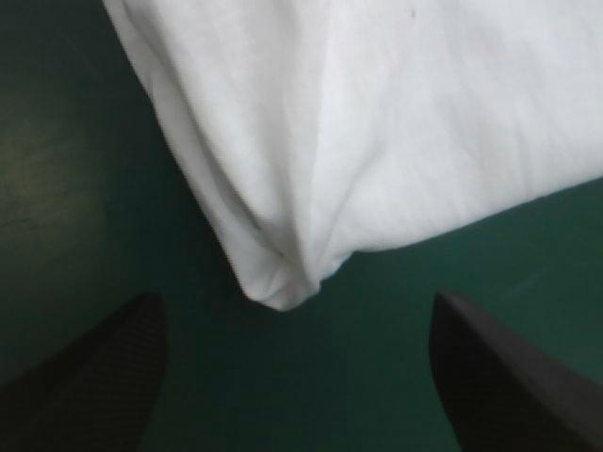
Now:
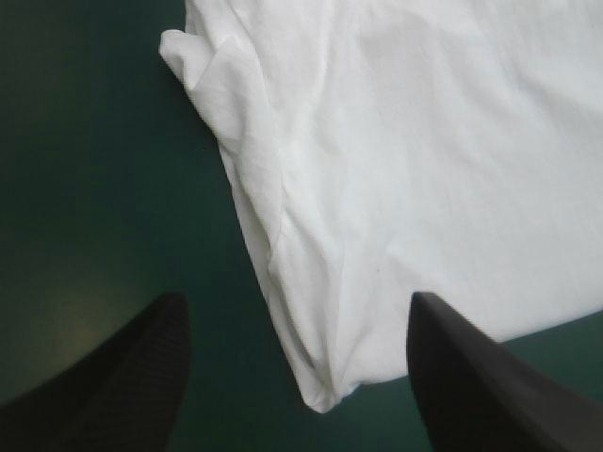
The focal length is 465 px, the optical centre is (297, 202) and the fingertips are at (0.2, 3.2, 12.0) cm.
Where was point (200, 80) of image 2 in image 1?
out of view
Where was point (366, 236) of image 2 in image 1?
out of view
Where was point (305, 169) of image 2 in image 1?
out of view
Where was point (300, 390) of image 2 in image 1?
[234, 267]
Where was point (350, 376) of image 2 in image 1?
[337, 243]
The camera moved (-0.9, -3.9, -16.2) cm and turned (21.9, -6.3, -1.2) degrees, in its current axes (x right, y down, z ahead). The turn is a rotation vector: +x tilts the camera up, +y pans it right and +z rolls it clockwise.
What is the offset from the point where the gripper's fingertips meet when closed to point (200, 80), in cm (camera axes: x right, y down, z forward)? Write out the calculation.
Same point in image 1: out of view, so can't triangulate
Estimated depth ~ 29.8 cm
Right of the camera = (x - centre x) * depth / focal length = (200 - 297) * 29.8 / 465 = -6.2 cm
Down from the camera = (y - centre y) * depth / focal length = (80 - 202) * 29.8 / 465 = -7.8 cm
From the fingertips = (right, down, depth) - fingertips = (-6.2, -7.8, 29.8) - (0.2, 3.2, 12.0) = (-6.4, -11.0, 17.8) cm
Between the fingers? no
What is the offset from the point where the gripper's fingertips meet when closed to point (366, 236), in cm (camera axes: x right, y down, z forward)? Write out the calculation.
Same point in image 1: out of view, so can't triangulate
Estimated depth ~ 29.9 cm
Right of the camera = (x - centre x) * depth / focal length = (366 - 297) * 29.9 / 465 = 4.4 cm
Down from the camera = (y - centre y) * depth / focal length = (236 - 202) * 29.9 / 465 = 2.2 cm
From the fingertips = (right, down, depth) - fingertips = (4.4, 2.2, 29.9) - (0.2, 3.2, 12.0) = (4.2, -1.0, 17.9) cm
Between the fingers? no
